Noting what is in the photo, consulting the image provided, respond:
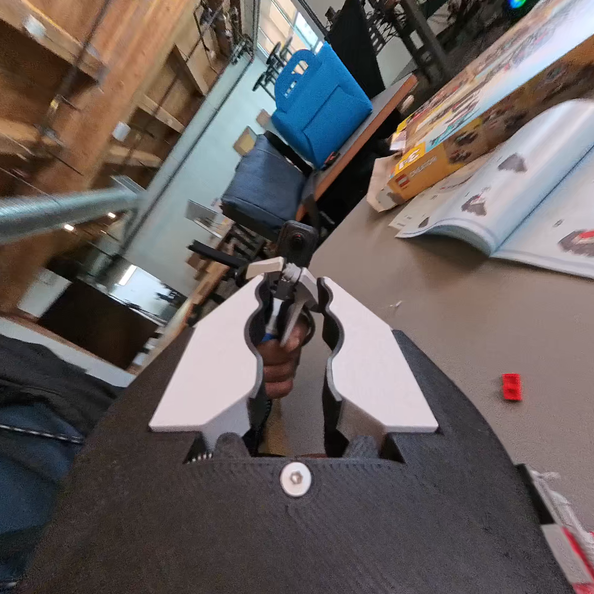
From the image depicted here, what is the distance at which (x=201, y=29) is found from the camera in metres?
4.74

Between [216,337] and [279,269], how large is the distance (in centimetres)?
8.1

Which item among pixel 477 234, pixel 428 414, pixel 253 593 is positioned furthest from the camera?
pixel 477 234

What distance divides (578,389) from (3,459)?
41.6 cm

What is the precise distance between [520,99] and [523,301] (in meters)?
0.24

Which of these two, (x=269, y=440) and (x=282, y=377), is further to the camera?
(x=269, y=440)

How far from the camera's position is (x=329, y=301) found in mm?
112

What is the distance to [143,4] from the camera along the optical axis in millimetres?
3274

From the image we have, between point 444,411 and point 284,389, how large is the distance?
0.656 ft

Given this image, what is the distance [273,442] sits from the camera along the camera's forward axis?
12.23 inches

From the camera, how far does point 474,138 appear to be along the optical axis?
12.27 inches

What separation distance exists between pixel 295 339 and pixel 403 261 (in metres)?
0.18

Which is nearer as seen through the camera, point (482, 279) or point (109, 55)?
point (482, 279)

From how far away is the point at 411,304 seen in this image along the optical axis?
10.63 inches

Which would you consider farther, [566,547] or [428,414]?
[566,547]

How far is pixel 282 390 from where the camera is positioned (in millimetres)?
251

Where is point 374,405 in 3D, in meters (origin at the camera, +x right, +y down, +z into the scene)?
(0.021, 0.029, 0.068)

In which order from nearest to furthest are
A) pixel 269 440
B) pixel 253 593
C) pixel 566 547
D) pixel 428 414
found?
pixel 253 593, pixel 428 414, pixel 566 547, pixel 269 440

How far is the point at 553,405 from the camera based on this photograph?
0.473ft

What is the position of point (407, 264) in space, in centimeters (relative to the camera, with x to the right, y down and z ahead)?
(13.2, -3.7, 31.1)

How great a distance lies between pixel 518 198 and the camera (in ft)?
0.69

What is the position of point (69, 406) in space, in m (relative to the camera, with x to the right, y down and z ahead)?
(-0.239, 0.116, 0.272)

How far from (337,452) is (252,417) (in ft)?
0.64
